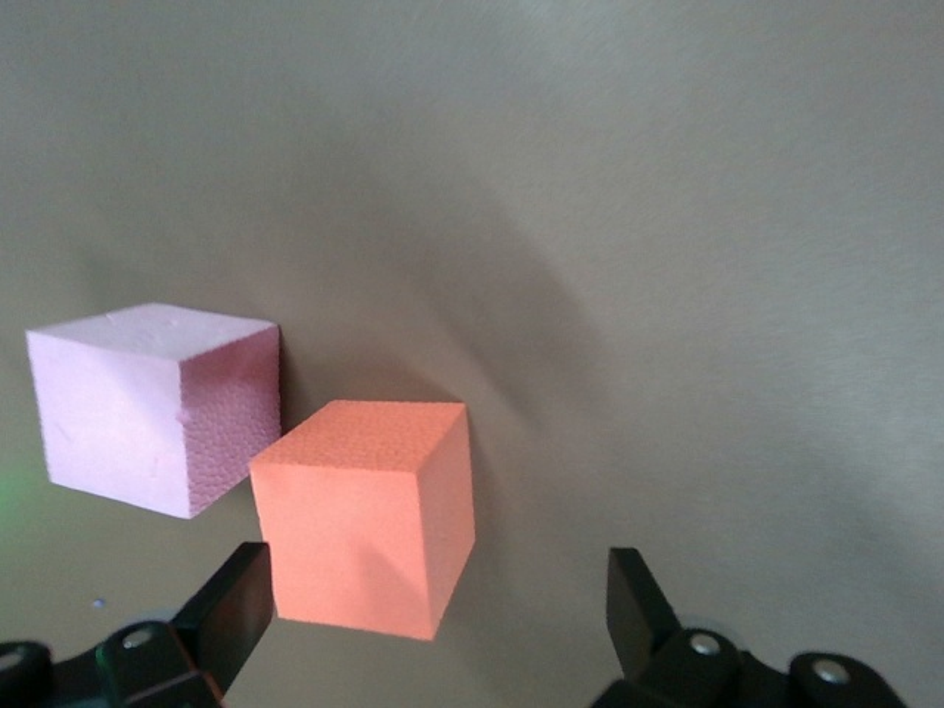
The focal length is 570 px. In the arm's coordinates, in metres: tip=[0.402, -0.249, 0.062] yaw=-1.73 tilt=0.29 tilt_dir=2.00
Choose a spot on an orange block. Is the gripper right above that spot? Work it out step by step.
Orange block: at (370, 516)
Spot straight below the gripper: (492, 472)
Error right in the picture ≈ -0.026 m
Error up in the picture ≈ 0.010 m, after correcting for the viewing angle (in raw pixels, the point is below the landing spot)
Picture right, in the arm's axes = (cos(yaw), sin(yaw)) = (cos(-1.73), sin(-1.73)) = (-0.159, -0.987)
Picture up, in the arm's axes = (-sin(yaw), cos(yaw)) = (0.987, -0.159)
Move = error right × picture right + error up × picture up = -0.026 × (-0.159, -0.987) + 0.010 × (0.987, -0.159) = (0.014, 0.024) m
Goal = tip + move = (0.402, -0.249) + (0.014, 0.024) = (0.416, -0.225) m
Distance to move = √(0.014² + 0.024²) = 0.028 m
Lined up (within 0.02 m)? 0.028 ≥ 0.02, so no
